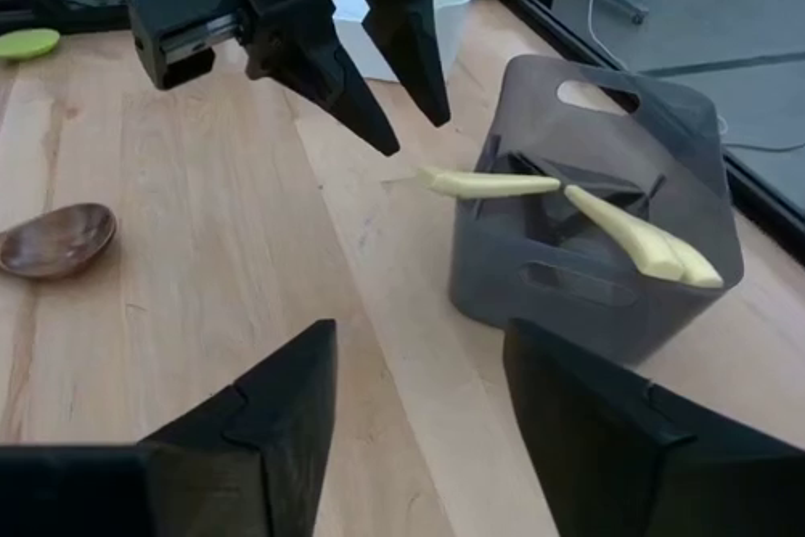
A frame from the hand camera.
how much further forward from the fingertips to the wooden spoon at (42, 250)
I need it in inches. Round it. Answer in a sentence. Projected onto the approach axis, the distance from the fingertips to the wooden spoon at (42, 250) comes to 8 inches.
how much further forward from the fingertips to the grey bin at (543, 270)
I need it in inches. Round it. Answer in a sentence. Projected onto the approach axis, the distance from the fingertips to the grey bin at (543, 270) comes to 6 inches.
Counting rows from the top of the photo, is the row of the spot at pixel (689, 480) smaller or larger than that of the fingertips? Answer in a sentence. The row number is larger for the spot at pixel (689, 480).
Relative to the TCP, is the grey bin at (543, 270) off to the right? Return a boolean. True
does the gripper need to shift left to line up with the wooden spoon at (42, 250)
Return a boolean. True
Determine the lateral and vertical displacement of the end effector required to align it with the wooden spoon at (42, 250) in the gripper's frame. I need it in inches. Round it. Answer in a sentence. Aligning the claw with the wooden spoon at (42, 250) in the gripper frame takes 8 inches to the left and 2 inches down.
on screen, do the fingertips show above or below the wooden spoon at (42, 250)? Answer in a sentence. In the picture, the fingertips are below the wooden spoon at (42, 250).
